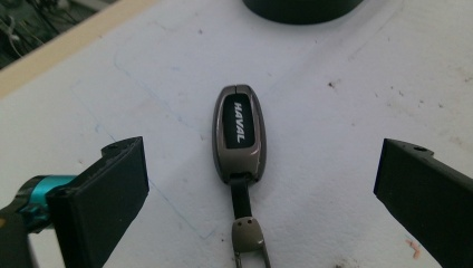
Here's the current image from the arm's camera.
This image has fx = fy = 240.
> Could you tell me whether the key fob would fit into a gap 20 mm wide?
No
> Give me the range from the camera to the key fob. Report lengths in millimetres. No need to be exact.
187 mm
